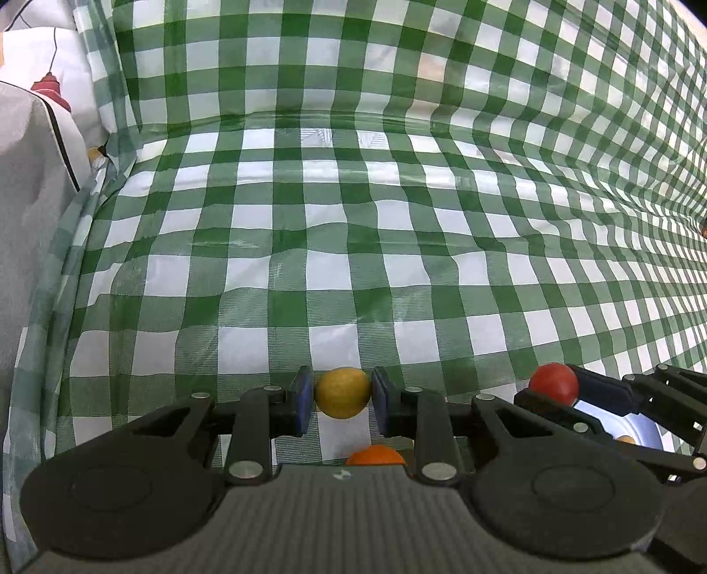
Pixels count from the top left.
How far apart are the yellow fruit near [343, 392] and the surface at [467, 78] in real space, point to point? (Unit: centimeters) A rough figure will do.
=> ~37 centimeters
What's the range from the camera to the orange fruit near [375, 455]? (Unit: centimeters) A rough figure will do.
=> ~17 centimeters
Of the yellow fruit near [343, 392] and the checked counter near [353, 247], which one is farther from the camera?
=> The checked counter
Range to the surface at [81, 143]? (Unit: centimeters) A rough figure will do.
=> ~20 centimeters
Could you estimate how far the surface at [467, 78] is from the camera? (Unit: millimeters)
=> ~307 millimeters
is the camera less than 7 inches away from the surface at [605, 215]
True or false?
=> False
